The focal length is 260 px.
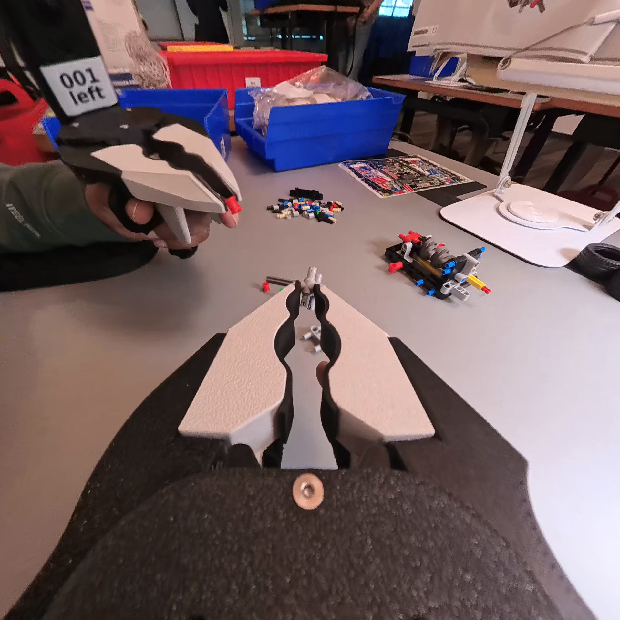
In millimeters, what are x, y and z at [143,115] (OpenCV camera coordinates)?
(-127, -149, 199)

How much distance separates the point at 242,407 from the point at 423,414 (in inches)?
1.88

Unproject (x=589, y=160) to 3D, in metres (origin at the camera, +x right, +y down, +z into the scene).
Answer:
(1.585, -0.847, 1.475)

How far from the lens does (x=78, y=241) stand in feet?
0.89

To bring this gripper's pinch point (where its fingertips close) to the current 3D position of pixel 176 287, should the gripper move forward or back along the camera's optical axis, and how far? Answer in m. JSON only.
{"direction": "forward", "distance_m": 0.121}

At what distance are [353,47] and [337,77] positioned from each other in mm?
3213

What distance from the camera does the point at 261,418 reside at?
6.7cm

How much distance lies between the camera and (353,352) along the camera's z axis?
88mm

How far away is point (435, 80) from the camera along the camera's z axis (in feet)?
5.41

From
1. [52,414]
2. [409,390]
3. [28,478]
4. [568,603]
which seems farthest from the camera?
[52,414]

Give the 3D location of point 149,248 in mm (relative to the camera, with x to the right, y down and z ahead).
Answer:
(-189, -72, 306)

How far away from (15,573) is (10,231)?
278 mm

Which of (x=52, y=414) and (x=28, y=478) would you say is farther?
(x=52, y=414)

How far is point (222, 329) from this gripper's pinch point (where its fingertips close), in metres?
0.12

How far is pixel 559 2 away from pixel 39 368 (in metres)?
0.58

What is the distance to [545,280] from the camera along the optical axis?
28.8cm

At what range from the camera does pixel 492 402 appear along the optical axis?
191 millimetres

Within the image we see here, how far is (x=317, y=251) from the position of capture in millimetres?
321

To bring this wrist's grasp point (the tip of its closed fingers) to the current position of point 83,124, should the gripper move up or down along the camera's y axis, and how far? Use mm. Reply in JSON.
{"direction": "up", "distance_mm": 119}

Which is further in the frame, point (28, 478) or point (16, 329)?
point (16, 329)

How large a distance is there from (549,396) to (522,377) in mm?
19

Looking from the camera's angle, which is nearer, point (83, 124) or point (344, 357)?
point (344, 357)

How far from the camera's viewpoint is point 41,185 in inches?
9.38

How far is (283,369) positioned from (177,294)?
0.752 feet

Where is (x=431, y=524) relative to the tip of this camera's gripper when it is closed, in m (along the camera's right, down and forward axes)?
(0.021, 0.052, -0.107)

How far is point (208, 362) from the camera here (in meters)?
0.08

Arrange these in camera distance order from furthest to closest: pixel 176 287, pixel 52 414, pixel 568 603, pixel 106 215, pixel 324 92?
pixel 324 92, pixel 176 287, pixel 106 215, pixel 52 414, pixel 568 603
